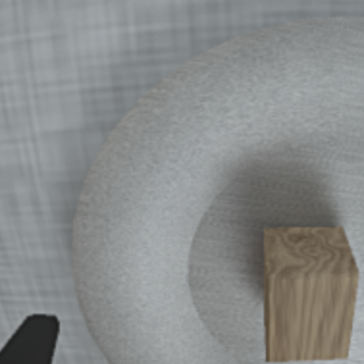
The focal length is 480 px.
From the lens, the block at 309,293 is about 14.8 centimetres away.
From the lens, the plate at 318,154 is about 16.3 centimetres away.
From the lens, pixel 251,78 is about 14.7 centimetres away.
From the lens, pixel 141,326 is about 19.3 centimetres away.
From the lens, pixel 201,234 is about 18.1 centimetres away.
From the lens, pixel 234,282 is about 18.8 centimetres away.
